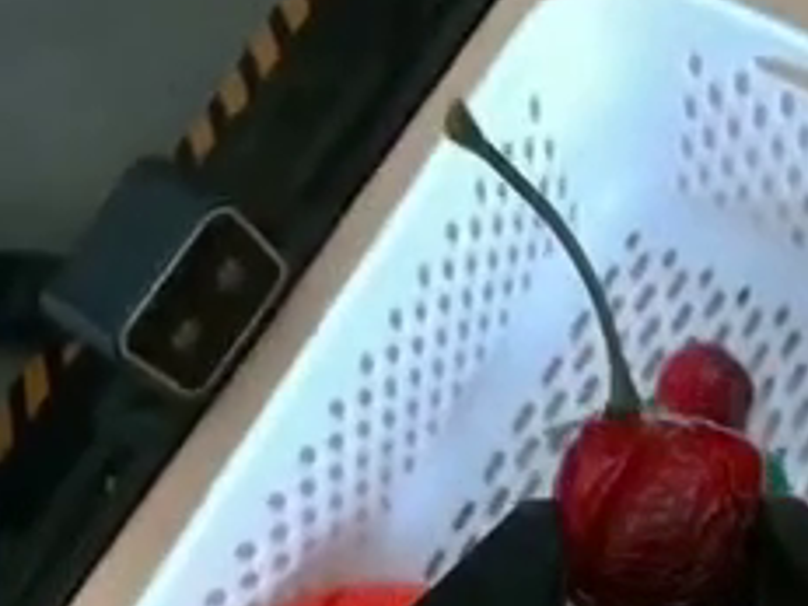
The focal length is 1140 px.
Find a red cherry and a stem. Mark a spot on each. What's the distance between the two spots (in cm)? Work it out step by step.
Red cherry: at (701, 390), depth ≈ 27.1 cm
Stem: at (466, 138), depth ≈ 23.1 cm
Offset in the image plane ≈ 7.4 cm
Depth offset = 27.1 - 23.1 = 4.0 cm
Total distance = √(offset in the image plane² + depth offset²) = √(7.4² + 4.0²) = 8.4 cm
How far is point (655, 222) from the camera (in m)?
0.306
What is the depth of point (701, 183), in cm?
29.3
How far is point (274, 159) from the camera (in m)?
0.288
